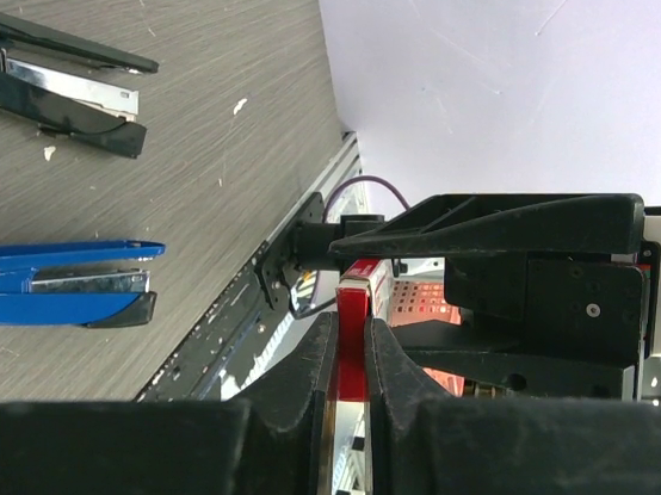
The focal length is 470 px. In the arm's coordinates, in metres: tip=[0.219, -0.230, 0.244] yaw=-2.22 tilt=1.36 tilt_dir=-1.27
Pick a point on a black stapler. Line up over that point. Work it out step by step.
Black stapler: at (93, 111)
Spot straight below the gripper: left of the image
Offset right in the image ≈ 0.077 m
Offset up in the image ≈ 0.119 m
Image right, in the arm's axes = (cos(yaw), sin(yaw)) = (cos(-2.22), sin(-2.22)) = (-0.605, -0.797)
Image up, in the arm's axes = (-sin(yaw), cos(yaw)) = (0.797, -0.605)
Move = offset right × image right + offset up × image up = 0.077 × (-0.605, -0.797) + 0.119 × (0.797, -0.605) = (0.048, -0.133) m
Target = tip + move = (0.219, -0.230) + (0.048, -0.133) = (0.267, -0.363) m
Distance to move = √(0.048² + (-0.133)²) = 0.141 m
Lined up already (within 0.02 m)? 0.141 ≥ 0.02, so no
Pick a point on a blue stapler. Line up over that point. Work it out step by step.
Blue stapler: at (29, 284)
Spot straight below the gripper: left of the image
Offset right in the image ≈ 0.043 m
Offset up in the image ≈ 0.009 m
Image right, in the arm's axes = (cos(yaw), sin(yaw)) = (cos(-2.22), sin(-2.22)) = (-0.605, -0.797)
Image up, in the arm's axes = (-sin(yaw), cos(yaw)) = (0.797, -0.605)
Move = offset right × image right + offset up × image up = 0.043 × (-0.605, -0.797) + 0.009 × (0.797, -0.605) = (-0.019, -0.040) m
Target = tip + move = (0.219, -0.230) + (-0.019, -0.040) = (0.200, -0.270) m
Distance to move = √((-0.019)² + (-0.040)²) = 0.044 m
Lined up already (within 0.02 m)? 0.044 ≥ 0.02, so no
